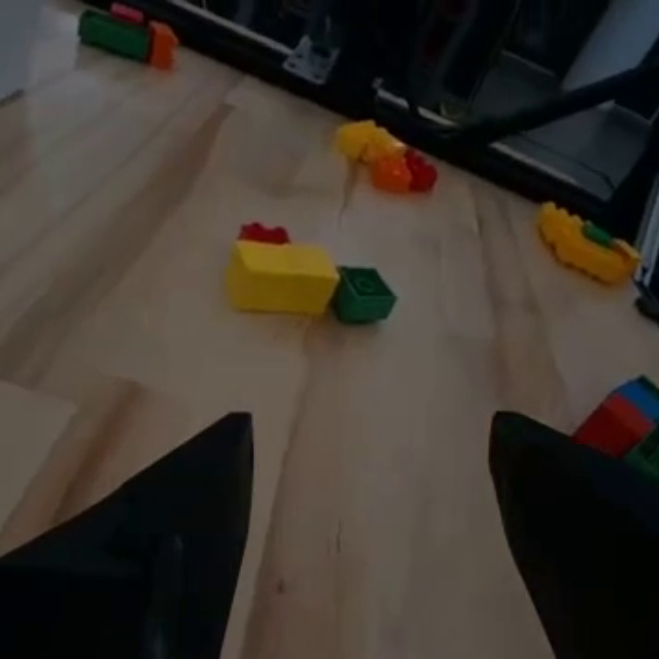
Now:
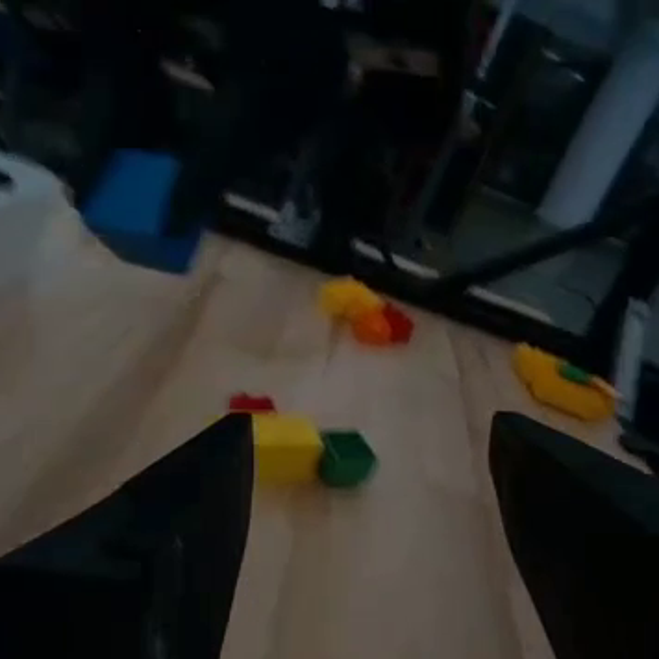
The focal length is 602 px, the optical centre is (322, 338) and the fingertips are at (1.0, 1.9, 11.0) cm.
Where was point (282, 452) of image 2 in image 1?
[296, 282]
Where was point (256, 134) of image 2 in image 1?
out of view
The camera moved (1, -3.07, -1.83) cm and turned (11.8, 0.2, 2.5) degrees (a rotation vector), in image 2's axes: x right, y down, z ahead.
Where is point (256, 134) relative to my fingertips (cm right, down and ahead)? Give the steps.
Same point in image 1: out of view, so can't triangulate
Depth by eye: about 20.7 cm
Right of the camera = (x - centre x) * depth / focal length = (256 - 322) * 20.7 / 602 = -2.3 cm
Down from the camera = (y - centre y) * depth / focal length = (134 - 338) * 20.7 / 602 = -7.0 cm
Offset = (right, down, depth) - fingertips = (-2.3, -7.0, 20.7) - (1.0, 1.9, 11.0) = (-3.3, -8.9, 9.7) cm
Between the fingers? no
